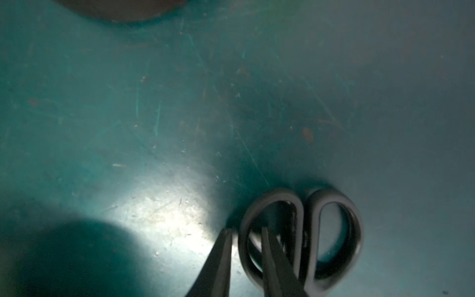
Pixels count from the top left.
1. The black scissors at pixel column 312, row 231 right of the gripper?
yep
